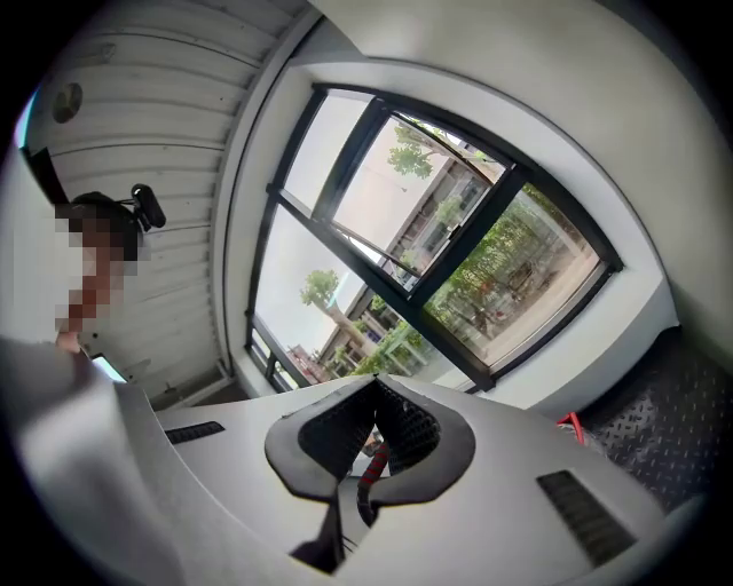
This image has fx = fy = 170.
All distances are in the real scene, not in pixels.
Q: How far is point (438, 172) to point (447, 276)?
A: 0.55 m
Q: How far is point (280, 243) to point (241, 398)?
A: 2.87 m
Q: How far is point (254, 266) to point (309, 219)?
A: 1.06 m
Q: Would point (447, 276) be more than 1 m from the camera in this shot? True or false?
A: false
